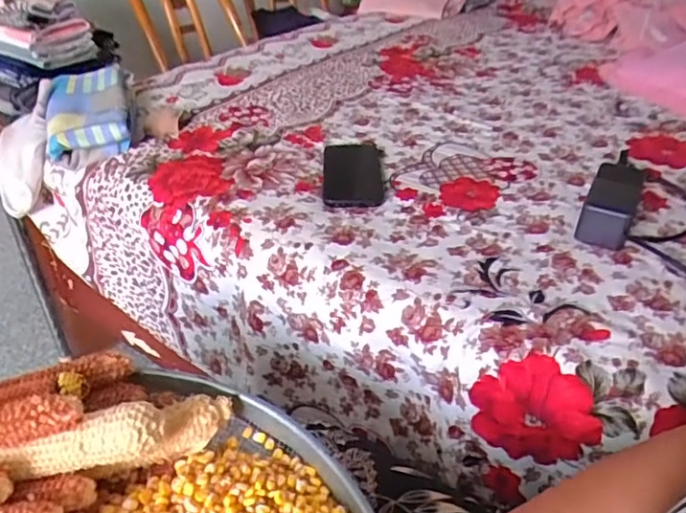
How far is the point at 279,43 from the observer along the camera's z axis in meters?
1.107

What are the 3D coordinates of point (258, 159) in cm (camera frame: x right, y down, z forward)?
(-11.7, -13.4, 75.5)

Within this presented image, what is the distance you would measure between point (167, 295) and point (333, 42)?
0.667m

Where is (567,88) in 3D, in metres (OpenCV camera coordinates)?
(0.401, -0.300, 0.978)

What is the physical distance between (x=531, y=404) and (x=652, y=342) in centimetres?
12.4

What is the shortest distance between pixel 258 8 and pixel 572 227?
1584 millimetres

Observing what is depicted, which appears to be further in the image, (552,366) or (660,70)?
(660,70)

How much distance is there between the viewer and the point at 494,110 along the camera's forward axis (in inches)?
35.21

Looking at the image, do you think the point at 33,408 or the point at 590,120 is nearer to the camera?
the point at 33,408

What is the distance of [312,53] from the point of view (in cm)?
108.6

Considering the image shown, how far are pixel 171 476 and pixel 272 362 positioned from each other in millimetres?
219

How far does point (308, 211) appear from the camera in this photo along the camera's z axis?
66.3 cm

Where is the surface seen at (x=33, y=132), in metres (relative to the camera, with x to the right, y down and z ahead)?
(-0.459, -0.184, 0.812)

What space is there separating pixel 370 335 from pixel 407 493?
0.151 m

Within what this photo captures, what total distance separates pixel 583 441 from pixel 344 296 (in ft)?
0.830

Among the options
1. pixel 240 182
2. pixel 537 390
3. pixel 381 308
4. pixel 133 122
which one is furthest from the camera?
pixel 133 122

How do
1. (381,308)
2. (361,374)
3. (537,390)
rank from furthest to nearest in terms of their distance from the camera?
1. (361,374)
2. (381,308)
3. (537,390)

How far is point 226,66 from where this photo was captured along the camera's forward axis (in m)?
1.032

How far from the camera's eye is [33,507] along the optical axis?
38.7 centimetres

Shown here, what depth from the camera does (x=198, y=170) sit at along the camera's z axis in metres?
0.722

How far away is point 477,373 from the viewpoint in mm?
497

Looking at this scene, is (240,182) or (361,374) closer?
(361,374)

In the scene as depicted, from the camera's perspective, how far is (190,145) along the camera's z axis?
2.566 feet
